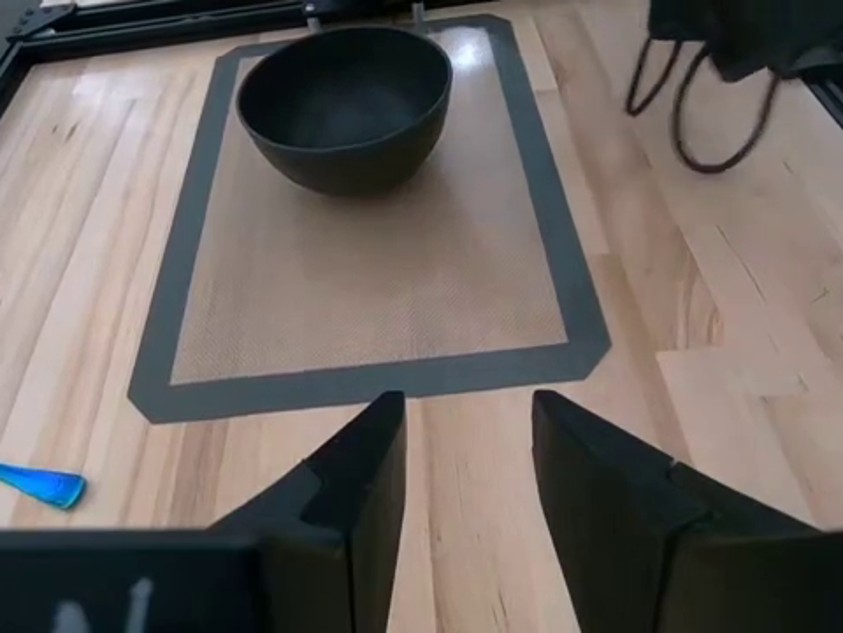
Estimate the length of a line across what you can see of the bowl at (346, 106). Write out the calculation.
Real span ≈ 14.2 cm
Edge pixels: (237, 111), (446, 111)
Span in pixels = 446 - 237 = 209 px
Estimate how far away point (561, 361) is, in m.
0.334
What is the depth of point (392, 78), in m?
0.442
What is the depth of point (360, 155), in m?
0.349
